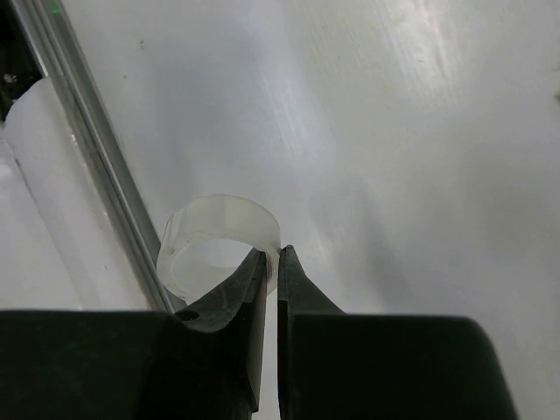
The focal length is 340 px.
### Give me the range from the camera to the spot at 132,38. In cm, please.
Looks like 33.3 centimetres.

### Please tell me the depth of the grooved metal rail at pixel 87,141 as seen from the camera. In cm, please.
It's 40.2 centimetres away.

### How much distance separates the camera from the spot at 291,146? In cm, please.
I'd estimate 28.8 centimetres.

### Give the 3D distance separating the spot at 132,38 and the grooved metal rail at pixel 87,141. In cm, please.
Somewhere around 14.0 centimetres.

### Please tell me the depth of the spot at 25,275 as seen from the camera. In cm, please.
Roughly 54.8 centimetres from the viewpoint.

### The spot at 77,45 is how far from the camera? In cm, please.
37.0 centimetres or so.

